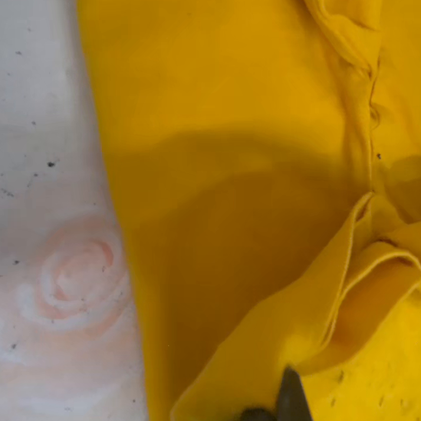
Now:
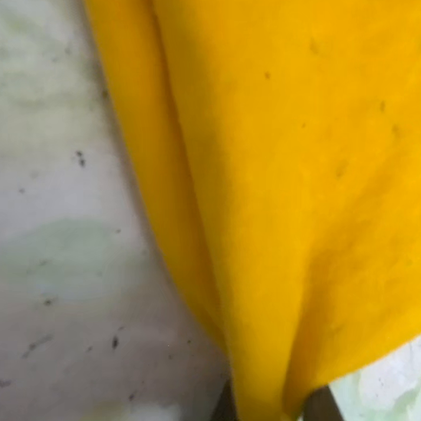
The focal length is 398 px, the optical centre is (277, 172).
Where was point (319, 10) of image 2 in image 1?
out of view
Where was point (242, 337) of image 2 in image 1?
out of view
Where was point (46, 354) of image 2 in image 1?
out of view
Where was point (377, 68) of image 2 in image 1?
out of view
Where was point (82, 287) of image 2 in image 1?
out of view
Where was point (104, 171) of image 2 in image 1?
out of view
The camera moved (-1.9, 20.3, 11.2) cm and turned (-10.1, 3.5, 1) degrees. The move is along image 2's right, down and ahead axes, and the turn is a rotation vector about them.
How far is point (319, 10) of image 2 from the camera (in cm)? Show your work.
In image 1: out of view, so can't triangulate
Depth by eye ≈ 7.4 cm
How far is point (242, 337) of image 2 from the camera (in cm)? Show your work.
In image 1: out of view, so can't triangulate
Depth by eye ≈ 8.2 cm
